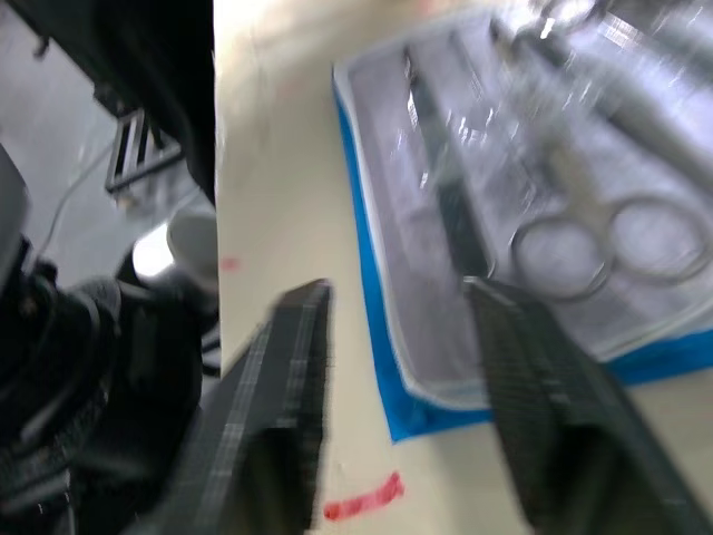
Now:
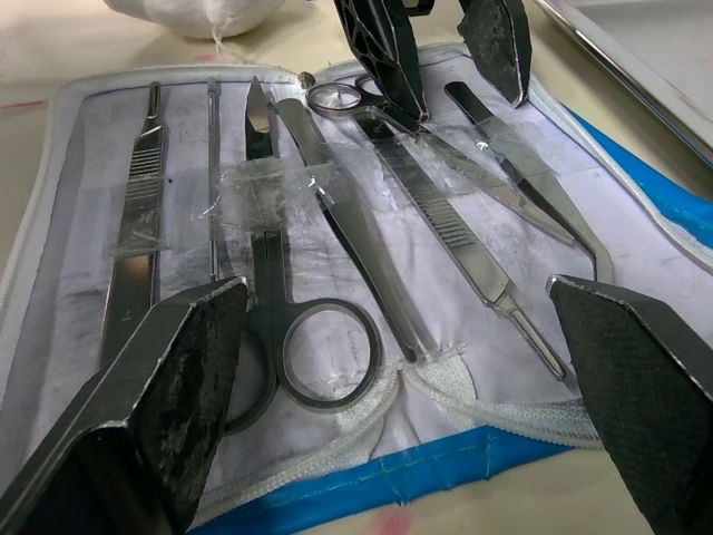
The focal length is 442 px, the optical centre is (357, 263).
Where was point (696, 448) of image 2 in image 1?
on the gripper
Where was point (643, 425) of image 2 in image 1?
on the gripper
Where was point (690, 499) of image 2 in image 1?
on the gripper
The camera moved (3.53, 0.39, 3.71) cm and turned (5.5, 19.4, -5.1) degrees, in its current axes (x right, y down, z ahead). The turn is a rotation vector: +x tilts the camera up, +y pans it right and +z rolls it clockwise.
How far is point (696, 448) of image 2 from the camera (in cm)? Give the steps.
Match in image 1: it moves with the camera, so can't triangulate
Estimated depth ≈ 5.8 cm
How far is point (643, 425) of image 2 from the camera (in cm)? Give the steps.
Match in image 1: it moves with the camera, so can't triangulate
Estimated depth ≈ 6.8 cm
